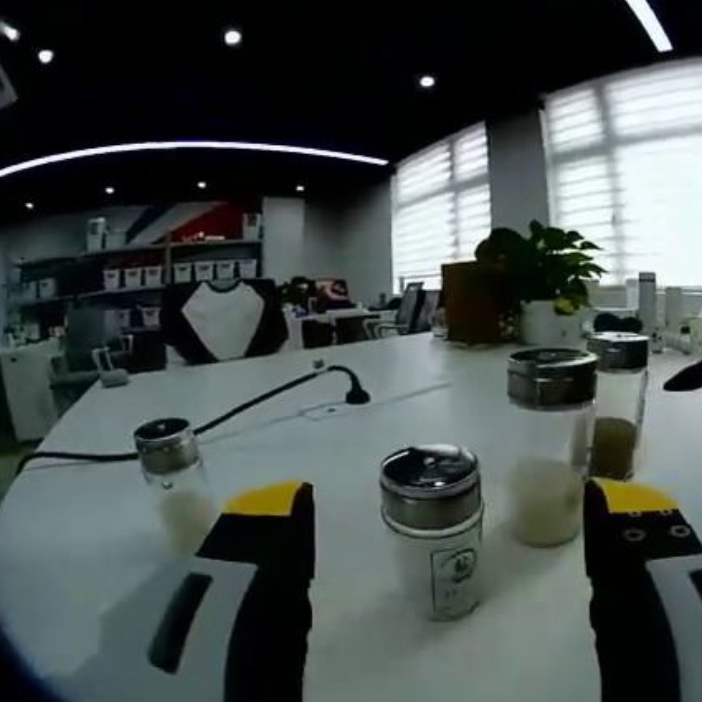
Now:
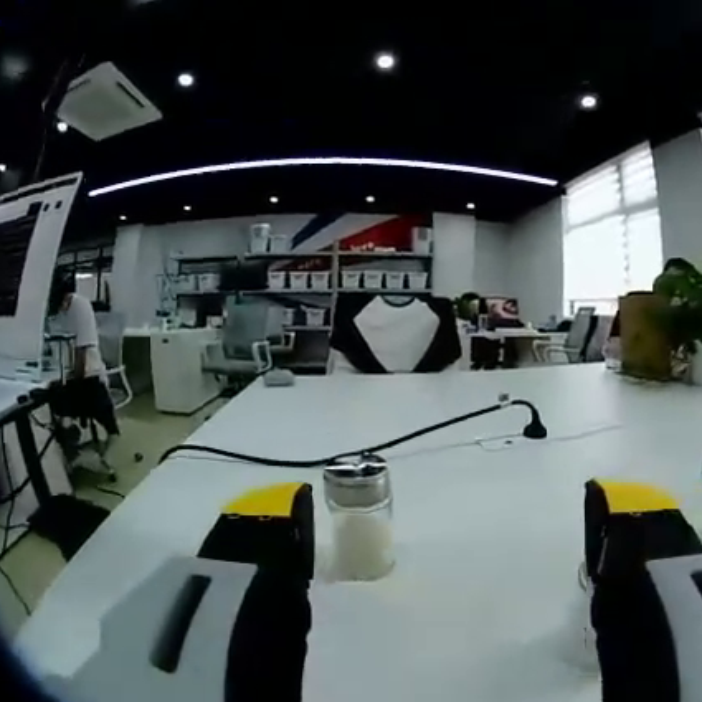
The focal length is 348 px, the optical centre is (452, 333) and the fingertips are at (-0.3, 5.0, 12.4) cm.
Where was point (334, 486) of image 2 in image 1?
[145, 453]
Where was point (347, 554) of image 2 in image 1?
[174, 528]
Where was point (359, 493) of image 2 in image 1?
[166, 457]
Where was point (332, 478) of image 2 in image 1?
[142, 444]
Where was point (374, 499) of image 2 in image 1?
[180, 463]
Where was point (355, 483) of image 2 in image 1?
[158, 445]
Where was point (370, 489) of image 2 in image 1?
[175, 452]
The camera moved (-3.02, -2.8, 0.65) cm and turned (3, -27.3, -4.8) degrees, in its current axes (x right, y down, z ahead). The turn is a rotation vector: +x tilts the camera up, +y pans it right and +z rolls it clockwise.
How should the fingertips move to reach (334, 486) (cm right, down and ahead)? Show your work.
Match in image 1: (145, 453)
Lens distortion: significant, but it mostly cancels in the depth
With the camera's turn undone = (145, 453) rotated by (-3, 27.3, 4.8) degrees = (355, 429)
Shift in y = 429 − 486 = -57 px
Pixels from centre = 429 − 333 = 96 px
Depth = (focal length × move down − pixels from centre × move ahead) / shift = (348 × (-2.8) − 96 × 0.65) / (-57) = (-974.4 − 62.4) / (-57) = -1036.8 / (-57) = 18.2 cm
Right of the camera ≈ -6.9 cm
Down from the camera ≈ 9.0 cm
Offset = (right, down, depth) − fingertips = (-6.9, 9.0, 18.2) − (-0.3, 5.0, 12.4) = (-6.6, 4.0, 5.8) cm
Between the fingers? no
